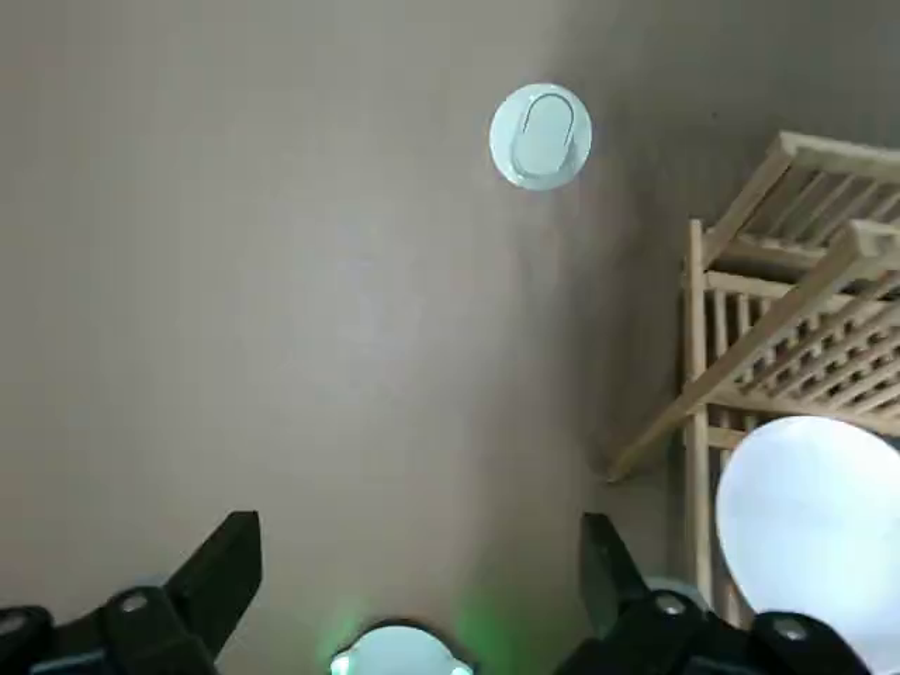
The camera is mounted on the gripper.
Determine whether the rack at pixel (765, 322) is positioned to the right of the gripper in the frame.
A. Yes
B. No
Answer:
A
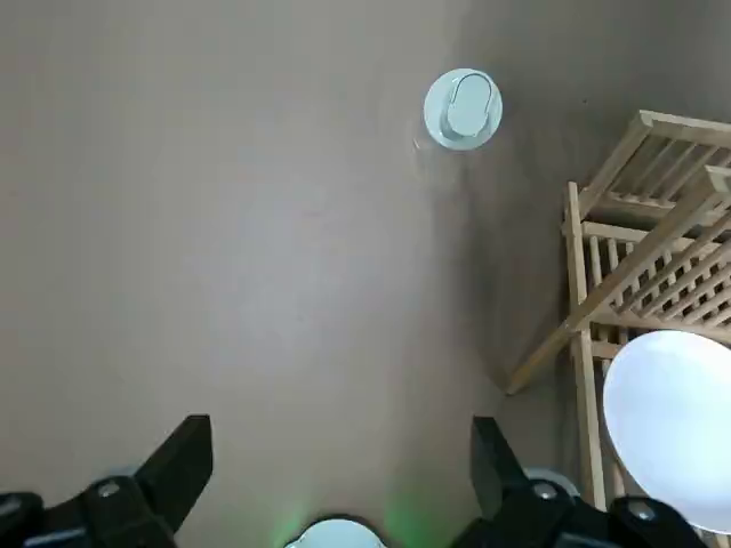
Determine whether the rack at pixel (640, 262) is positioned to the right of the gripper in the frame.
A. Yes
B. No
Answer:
A
